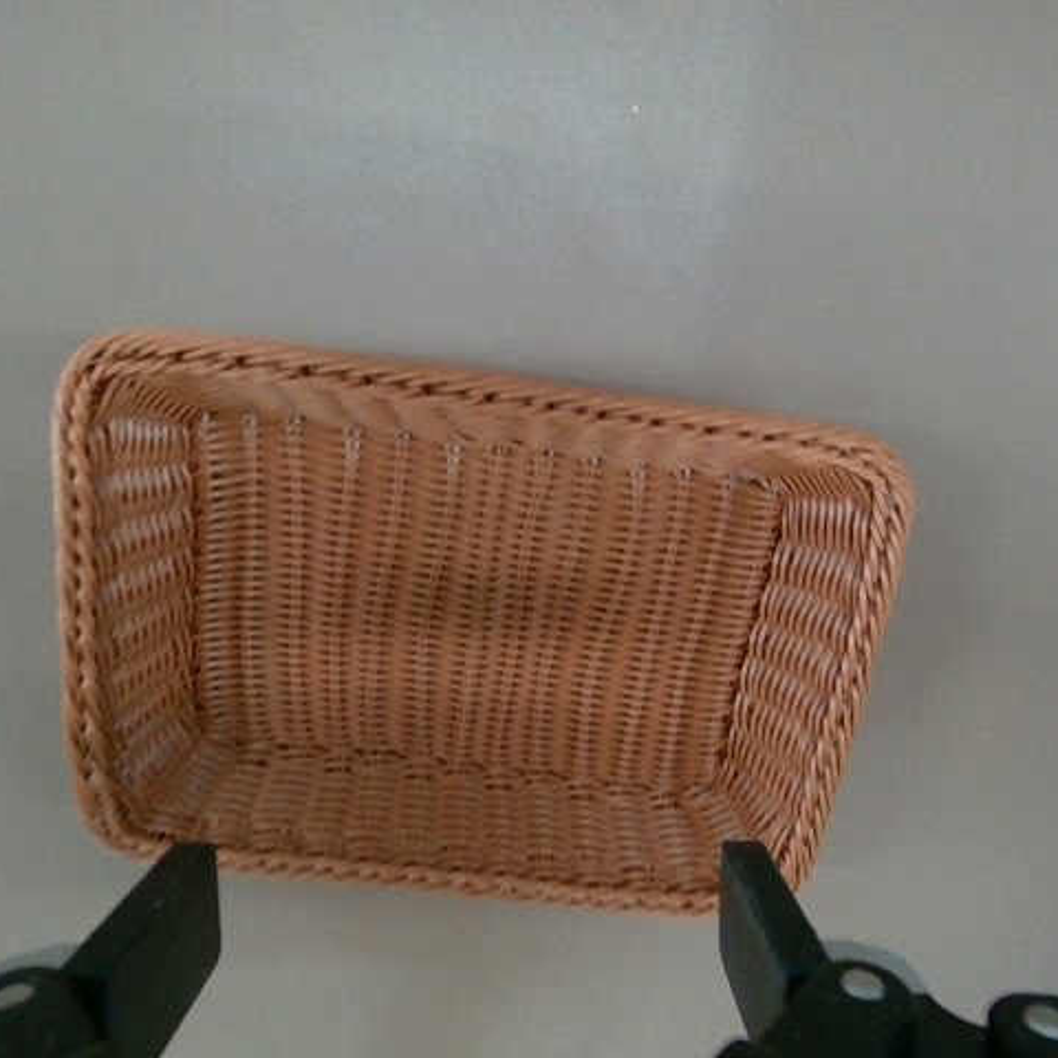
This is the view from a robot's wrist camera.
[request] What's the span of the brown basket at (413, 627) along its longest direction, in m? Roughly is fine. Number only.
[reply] 0.34
